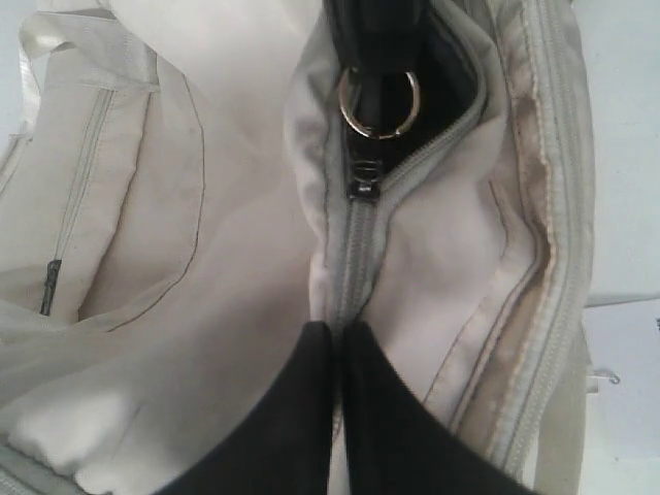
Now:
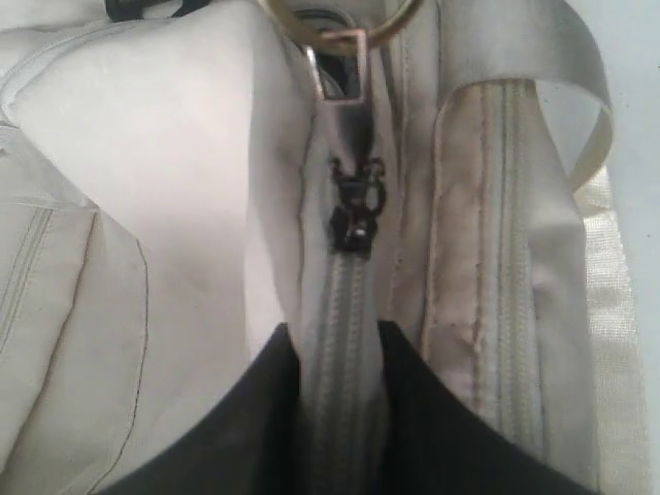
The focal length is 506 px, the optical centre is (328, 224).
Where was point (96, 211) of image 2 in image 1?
[152, 90]
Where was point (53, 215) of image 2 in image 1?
[114, 95]
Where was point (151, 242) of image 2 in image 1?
[207, 91]
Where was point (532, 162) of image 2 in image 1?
out of view
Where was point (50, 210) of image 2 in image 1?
[111, 91]
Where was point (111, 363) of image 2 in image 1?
[173, 206]
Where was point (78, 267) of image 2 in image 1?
[139, 137]
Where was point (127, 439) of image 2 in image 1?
[190, 258]
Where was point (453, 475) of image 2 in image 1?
on the gripper
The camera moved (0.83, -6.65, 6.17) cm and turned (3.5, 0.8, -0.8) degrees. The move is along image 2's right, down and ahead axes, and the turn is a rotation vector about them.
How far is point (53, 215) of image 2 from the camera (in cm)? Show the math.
Same point in image 1: (114, 95)
Lens distortion: small
With the camera's turn undone = (114, 95) rotated by (-3.5, -0.8, 0.8) degrees = (110, 124)
Parallax in y = 124 - 215 = -91 px
Pixels from centre = 124 - 224 = -100 px
Depth = (focal length * move down - pixels from centre * move ahead) / parallax = (506 * (-6.65) - (-100) * 6.17) / (-91) = (-3364.9 - (-617)) / (-91) = -2747.9 / (-91) = 30.2 cm
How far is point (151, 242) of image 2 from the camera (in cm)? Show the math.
Same point in image 1: (207, 91)
Lens distortion: small
With the camera's turn undone = (207, 91) rotated by (-3.5, -0.8, 0.8) degrees = (203, 121)
Parallax in y = 121 - 242 = -121 px
Pixels from centre = 121 - 224 = -103 px
Depth = (focal length * move down - pixels from centre * move ahead) / parallax = (506 * (-6.65) - (-103) * 6.17) / (-121) = (-3364.9 - (-635.51)) / (-121) = -2729.39 / (-121) = 22.6 cm
